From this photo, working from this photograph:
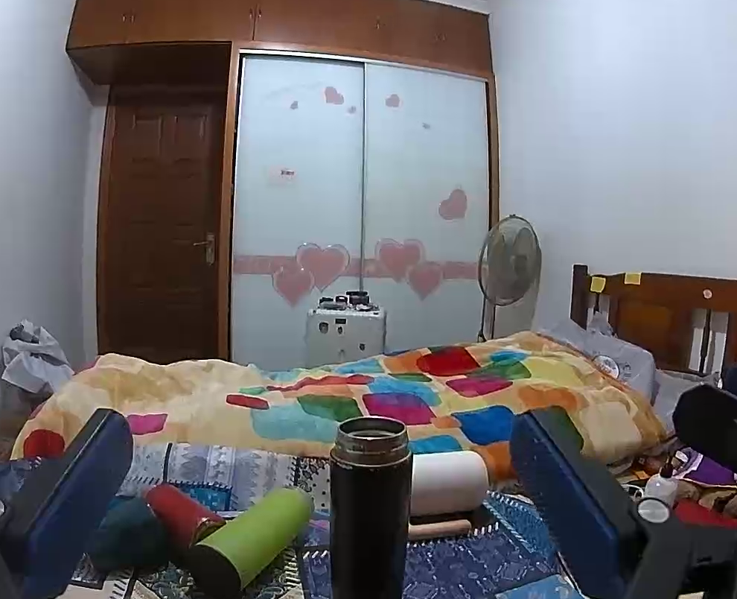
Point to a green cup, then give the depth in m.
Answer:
[251,540], 0.405 m

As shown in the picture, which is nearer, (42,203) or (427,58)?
(42,203)

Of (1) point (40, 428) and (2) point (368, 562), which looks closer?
(2) point (368, 562)

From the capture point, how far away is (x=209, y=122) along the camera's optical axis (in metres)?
2.754

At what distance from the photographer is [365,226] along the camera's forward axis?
246.5 cm

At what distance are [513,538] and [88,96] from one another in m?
3.227

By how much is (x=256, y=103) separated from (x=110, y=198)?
123.4 centimetres

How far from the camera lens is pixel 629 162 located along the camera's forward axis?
1.553 meters

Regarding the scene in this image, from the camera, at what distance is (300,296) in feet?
7.937

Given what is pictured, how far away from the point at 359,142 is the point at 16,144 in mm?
1796

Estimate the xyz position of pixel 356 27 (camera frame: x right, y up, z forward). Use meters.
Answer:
(-0.039, 1.558, 2.309)

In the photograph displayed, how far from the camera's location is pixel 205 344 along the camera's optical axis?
287.7 cm

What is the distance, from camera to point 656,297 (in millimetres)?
1426

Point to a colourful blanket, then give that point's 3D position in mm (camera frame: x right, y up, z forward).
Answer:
(397, 391), at (75, -234, 1155)

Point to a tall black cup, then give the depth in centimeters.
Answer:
(371, 533), 30.9 centimeters

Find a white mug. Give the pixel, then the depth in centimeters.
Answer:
(449, 484), 54.0 centimeters

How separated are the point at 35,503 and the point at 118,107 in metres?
3.283

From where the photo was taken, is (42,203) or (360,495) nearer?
(360,495)

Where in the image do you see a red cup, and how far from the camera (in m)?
(184, 514), 0.437 m

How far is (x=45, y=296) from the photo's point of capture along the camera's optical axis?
6.615ft

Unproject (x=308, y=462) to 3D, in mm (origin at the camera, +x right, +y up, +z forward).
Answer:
(-104, -295, 787)

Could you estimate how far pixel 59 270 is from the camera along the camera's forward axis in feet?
7.218

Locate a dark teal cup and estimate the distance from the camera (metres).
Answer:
[129, 533], 0.383 metres
